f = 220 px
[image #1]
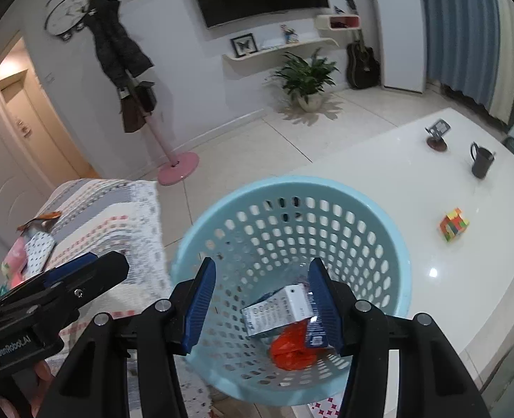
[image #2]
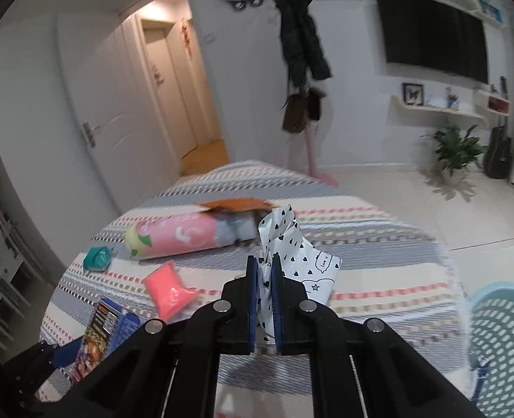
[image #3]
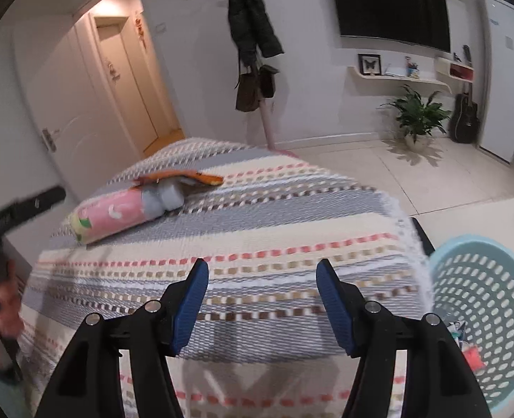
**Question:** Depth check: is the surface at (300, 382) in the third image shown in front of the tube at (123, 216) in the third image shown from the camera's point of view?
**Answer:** yes

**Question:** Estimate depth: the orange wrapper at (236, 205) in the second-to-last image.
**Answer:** I'd say 0.237 metres.

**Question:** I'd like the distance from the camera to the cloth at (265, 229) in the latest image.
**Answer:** Approximately 0.209 metres.

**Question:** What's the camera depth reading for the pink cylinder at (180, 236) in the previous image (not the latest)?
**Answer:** The pink cylinder at (180, 236) in the previous image (not the latest) sits about 0.238 metres away.

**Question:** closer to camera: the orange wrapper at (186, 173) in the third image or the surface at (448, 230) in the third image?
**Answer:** Going with the orange wrapper at (186, 173) in the third image.

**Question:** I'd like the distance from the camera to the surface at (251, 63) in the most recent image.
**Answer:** The camera is 0.998 metres from the surface at (251, 63) in the most recent image.

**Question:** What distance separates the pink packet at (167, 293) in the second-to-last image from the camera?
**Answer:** Roughly 0.199 metres from the viewpoint.

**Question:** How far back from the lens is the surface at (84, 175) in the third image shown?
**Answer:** About 1.338 metres.

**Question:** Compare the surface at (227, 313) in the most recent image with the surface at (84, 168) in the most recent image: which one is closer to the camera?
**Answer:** It looks like the surface at (227, 313) in the most recent image is nearer.

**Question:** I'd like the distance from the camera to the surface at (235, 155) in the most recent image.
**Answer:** Roughly 0.320 metres from the viewpoint.

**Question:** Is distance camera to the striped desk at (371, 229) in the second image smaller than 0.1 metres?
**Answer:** no

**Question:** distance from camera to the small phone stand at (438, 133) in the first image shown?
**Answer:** 0.543 metres from the camera.

